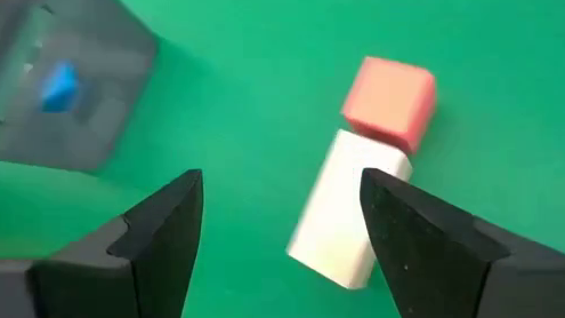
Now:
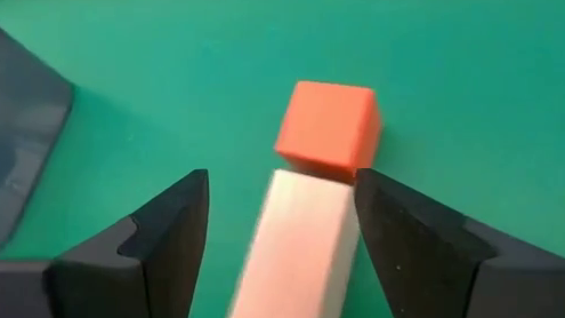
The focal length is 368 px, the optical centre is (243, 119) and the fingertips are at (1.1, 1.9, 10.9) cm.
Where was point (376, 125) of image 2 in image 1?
[431, 103]
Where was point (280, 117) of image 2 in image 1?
[348, 85]
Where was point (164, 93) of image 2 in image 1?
[242, 51]
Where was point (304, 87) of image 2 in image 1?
[371, 62]
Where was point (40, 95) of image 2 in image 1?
[133, 45]
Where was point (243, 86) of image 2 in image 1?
[314, 52]
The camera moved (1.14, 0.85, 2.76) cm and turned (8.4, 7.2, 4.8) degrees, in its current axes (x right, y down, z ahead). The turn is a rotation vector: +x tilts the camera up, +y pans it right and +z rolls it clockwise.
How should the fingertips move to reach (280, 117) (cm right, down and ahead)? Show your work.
Same point in image 1: (348, 85)
Lens distortion: small, but the parallax is too slight for a reliable depth
Depth by eye ≈ 18.4 cm
Right of the camera = (x - centre x) × depth / focal length = (280 - 243) × 18.4 / 368 = 1.8 cm
Down from the camera = (y - centre y) × depth / focal length = (117 - 119) × 18.4 / 368 = -0.1 cm
From the fingertips = (right, down, depth) - fingertips = (1.8, -0.1, 18.4) - (1.1, 1.9, 10.9) = (0.7, -2.0, 7.5) cm
Between the fingers? no
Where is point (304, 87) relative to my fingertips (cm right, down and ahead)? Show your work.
Same point in image 1: (371, 62)
Lens distortion: small
Without the rotation = (371, 62) rotated by (-8.4, -7.2, -4.8) degrees = (317, 109)
Disparity in y = 109 - 87 = 22 px
Pixels from centre = 109 - 119 = -10 px
Depth = (focal length × move down - pixels from centre × move ahead) / disparity = (368 × 0.85 - (-10) × 2.76) / 22 = (312.8 - (-27.6)) / 22 = 340.4 / 22 = 15.5 cm
Right of the camera = (x - centre x) × depth / focal length = (304 - 243) × 15.5 / 368 = 2.6 cm
Down from the camera = (y - centre y) × depth / focal length = (87 - 119) × 15.5 / 368 = -1.3 cm
From the fingertips = (right, down, depth) - fingertips = (2.6, -1.3, 15.5) - (1.1, 1.9, 10.9) = (1.5, -3.2, 4.6) cm
Between the fingers? no
